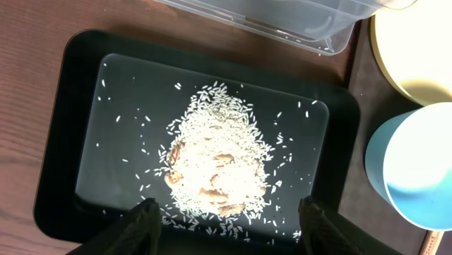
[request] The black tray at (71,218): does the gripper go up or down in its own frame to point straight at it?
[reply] down
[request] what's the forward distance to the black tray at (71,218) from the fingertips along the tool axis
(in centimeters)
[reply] about 9.3 cm
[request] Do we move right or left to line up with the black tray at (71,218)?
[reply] left
